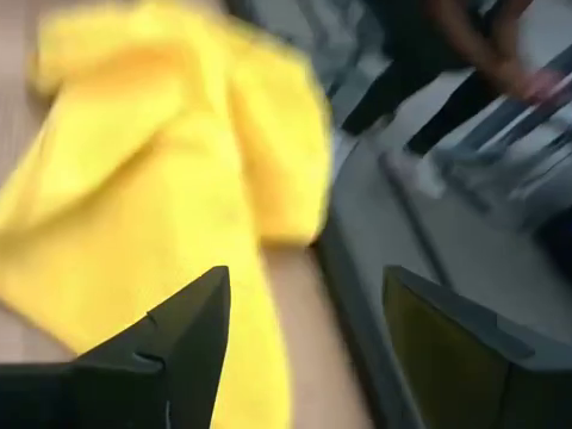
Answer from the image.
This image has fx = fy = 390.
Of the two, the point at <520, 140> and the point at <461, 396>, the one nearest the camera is the point at <461, 396>.
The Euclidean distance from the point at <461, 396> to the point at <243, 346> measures four inches.
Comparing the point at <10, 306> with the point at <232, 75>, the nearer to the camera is the point at <10, 306>.
